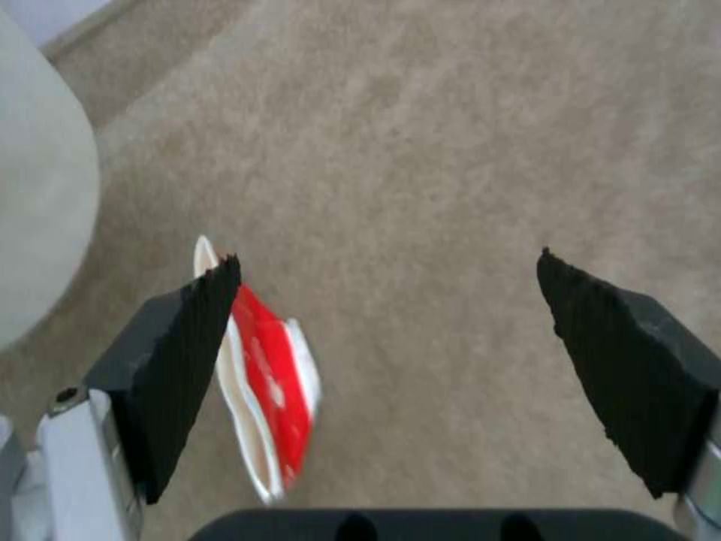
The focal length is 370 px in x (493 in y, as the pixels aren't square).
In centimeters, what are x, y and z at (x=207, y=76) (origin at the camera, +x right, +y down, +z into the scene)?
(-21.4, -20.0, 50.4)

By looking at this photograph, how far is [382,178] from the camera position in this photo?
0.433 metres

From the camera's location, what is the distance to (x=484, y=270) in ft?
1.261

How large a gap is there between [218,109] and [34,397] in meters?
0.308

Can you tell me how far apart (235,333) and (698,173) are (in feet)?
1.742

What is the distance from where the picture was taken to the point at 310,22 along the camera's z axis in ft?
1.790

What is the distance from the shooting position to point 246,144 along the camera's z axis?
45.5 centimetres

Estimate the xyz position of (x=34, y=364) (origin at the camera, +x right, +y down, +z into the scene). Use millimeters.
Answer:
(-320, 71, 352)

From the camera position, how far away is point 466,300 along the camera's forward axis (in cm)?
37.1

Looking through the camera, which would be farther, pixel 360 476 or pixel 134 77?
pixel 134 77

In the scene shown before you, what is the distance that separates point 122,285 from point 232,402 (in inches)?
8.74

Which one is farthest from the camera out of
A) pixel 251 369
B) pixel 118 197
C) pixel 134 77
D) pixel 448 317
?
pixel 134 77

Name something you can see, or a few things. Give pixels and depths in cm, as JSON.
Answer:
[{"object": "carton", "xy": [270, 376], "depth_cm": 31.5}]

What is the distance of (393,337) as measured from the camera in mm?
357

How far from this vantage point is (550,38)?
528mm

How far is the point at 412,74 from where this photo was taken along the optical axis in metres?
0.500

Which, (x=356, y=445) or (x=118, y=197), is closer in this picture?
(x=356, y=445)

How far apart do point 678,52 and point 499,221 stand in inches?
14.28
